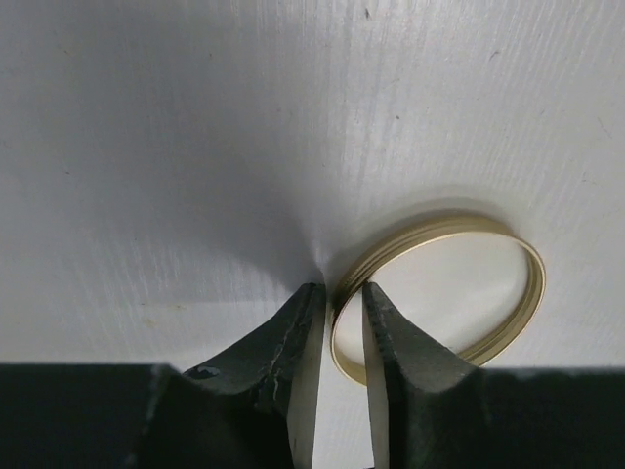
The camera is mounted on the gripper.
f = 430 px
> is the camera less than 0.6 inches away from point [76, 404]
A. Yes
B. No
B.
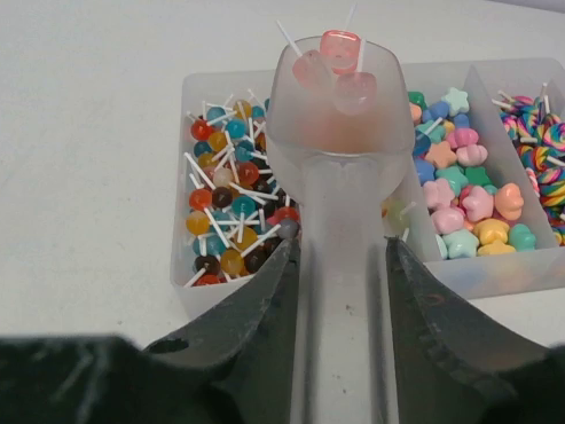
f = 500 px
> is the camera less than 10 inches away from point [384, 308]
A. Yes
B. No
A.
